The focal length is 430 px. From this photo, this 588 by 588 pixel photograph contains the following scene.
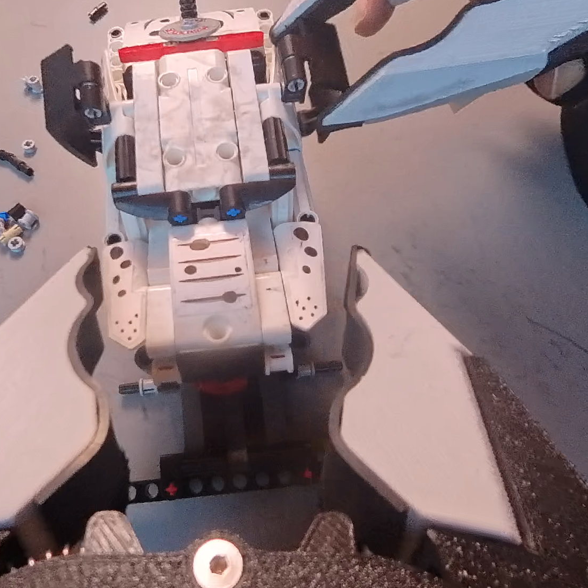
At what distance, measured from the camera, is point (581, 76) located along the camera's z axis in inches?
5.90

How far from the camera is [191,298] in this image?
0.12 m

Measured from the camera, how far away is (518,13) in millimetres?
130

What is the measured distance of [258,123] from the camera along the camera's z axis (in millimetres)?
135

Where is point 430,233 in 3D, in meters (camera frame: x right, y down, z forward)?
(0.065, -0.030, 0.226)

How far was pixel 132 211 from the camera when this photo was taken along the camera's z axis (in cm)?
12.6

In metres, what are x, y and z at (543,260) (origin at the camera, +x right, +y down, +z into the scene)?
(0.114, -0.016, 0.223)

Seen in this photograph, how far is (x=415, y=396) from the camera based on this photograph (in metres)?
0.09

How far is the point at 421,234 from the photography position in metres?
0.23

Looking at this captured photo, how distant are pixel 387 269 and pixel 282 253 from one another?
0.311ft

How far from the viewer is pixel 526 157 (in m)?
0.25

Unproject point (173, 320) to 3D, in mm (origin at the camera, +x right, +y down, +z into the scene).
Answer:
(-34, 7, 114)

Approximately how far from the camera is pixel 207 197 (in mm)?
128
